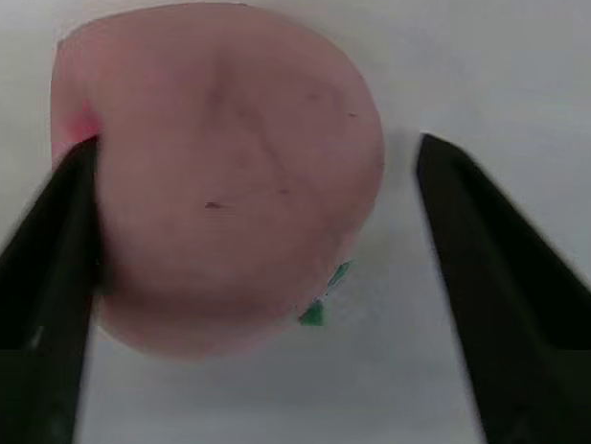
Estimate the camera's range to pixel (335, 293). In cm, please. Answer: 17.7cm
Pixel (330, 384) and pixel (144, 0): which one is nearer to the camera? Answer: pixel (144, 0)
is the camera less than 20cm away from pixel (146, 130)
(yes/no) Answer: yes
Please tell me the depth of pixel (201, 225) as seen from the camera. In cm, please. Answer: 11.6cm
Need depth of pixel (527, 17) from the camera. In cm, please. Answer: 16.3cm
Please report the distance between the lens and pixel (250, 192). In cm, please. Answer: 11.9cm
